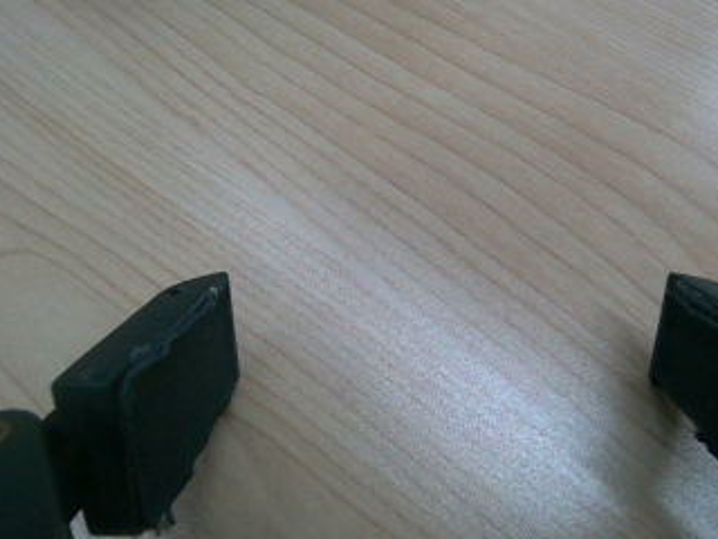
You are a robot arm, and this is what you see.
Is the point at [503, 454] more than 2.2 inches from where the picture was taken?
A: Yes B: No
A
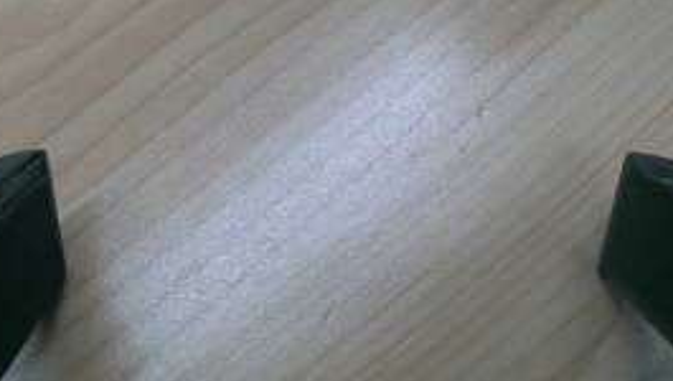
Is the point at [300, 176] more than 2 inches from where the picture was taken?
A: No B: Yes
B
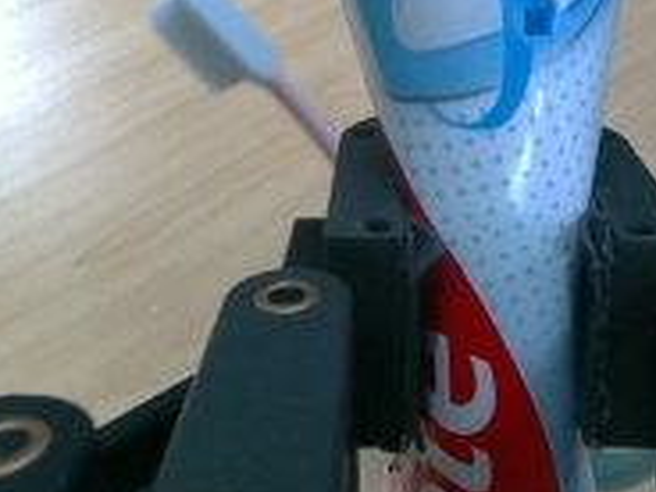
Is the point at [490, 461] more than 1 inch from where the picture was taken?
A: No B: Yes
B
